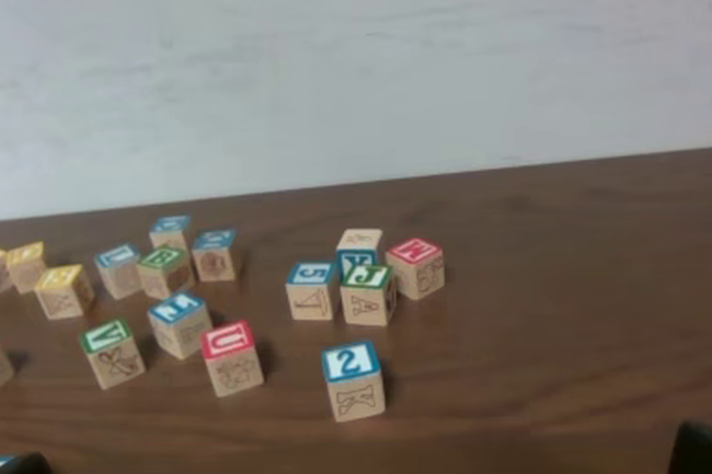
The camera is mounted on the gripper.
Input: Identify the direction, left or right, in which the cube at x=179, y=318 must move to be horizontally centred in the picture.
[1] right
[2] left
Output: 1
Input: Is the cube at x=179, y=318 thinner than 9 cm in width?
[1] Yes
[2] No
Output: 1
